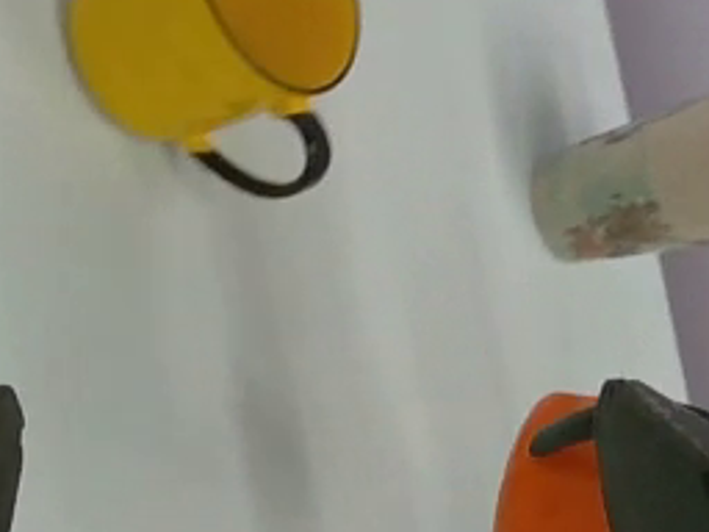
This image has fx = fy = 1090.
Of the spot at pixel (x=220, y=142) and the spot at pixel (x=643, y=344), the one nearer the lens is the spot at pixel (x=220, y=142).
Between the spot at pixel (x=76, y=450) and the spot at pixel (x=222, y=145), the greater distance from the camera belongs to the spot at pixel (x=222, y=145).
Seen from the camera, the spot at pixel (x=585, y=228) lies at a depth of sixty-eight centimetres.
